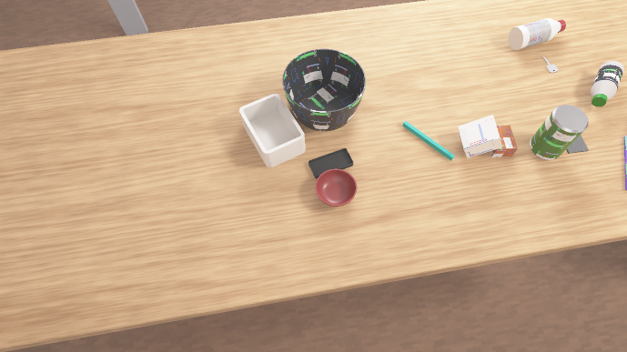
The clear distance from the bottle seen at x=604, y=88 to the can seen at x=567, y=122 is 5.6 inches.
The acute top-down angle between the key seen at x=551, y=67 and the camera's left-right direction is 75 degrees.
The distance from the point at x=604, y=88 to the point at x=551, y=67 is 5.6 inches.
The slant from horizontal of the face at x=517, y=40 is 90 degrees.
